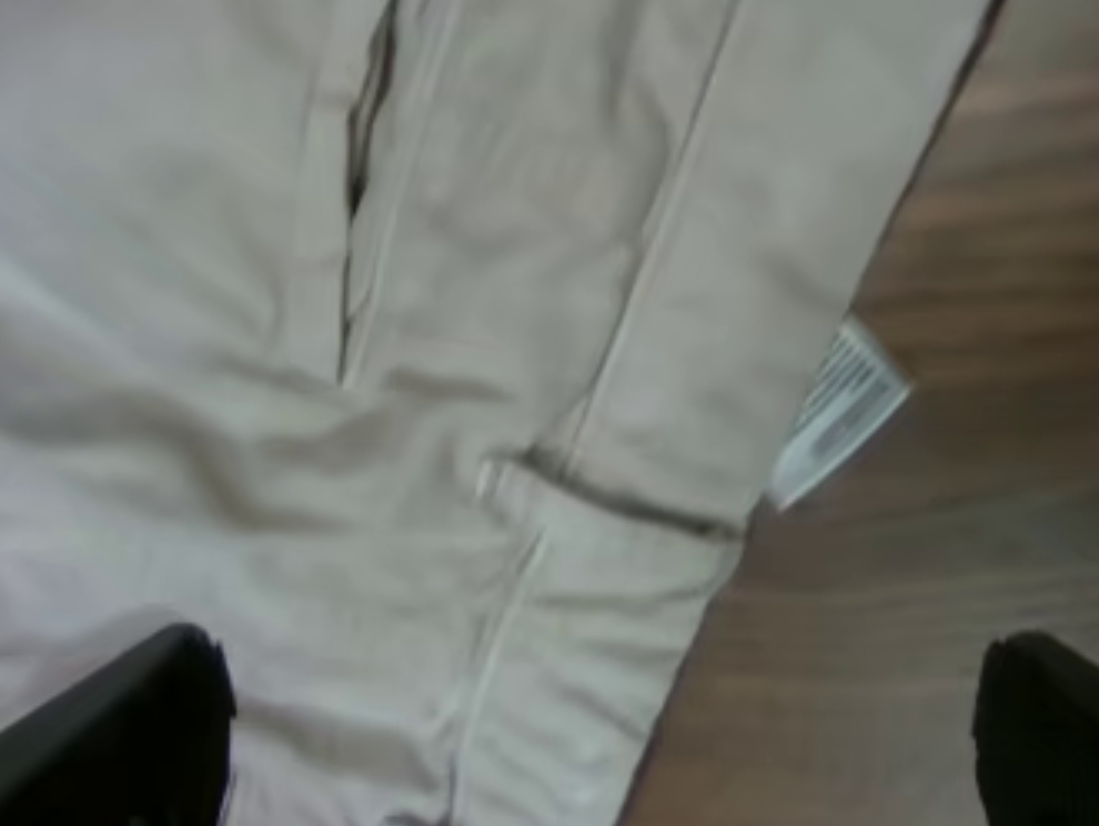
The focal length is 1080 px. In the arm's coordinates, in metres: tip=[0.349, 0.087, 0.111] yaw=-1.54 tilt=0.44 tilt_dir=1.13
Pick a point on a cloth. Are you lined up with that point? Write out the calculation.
Cloth: at (251, 91)
Spot straight below the gripper: (850, 339)
Gap right in the picture ≈ -0.139 m
Gap up in the picture ≈ 0.043 m
Picture right, in the arm's axes = (cos(yaw), sin(yaw)) = (cos(-1.54), sin(-1.54)) = (0.031, -1.000)
Picture up, in the arm's axes = (-sin(yaw), cos(yaw)) = (1.000, 0.031)
Move = gap right × picture right + gap up × picture up = -0.139 × (0.031, -1.000) + 0.043 × (1.000, 0.031) = (0.039, 0.140) m
Target = tip + move = (0.349, 0.087) + (0.039, 0.140) = (0.388, 0.227) m
Length of the move = √(0.039² + 0.140²) = 0.145 m
Lined up (within 0.02 m)? 0.145 ≥ 0.02, so no
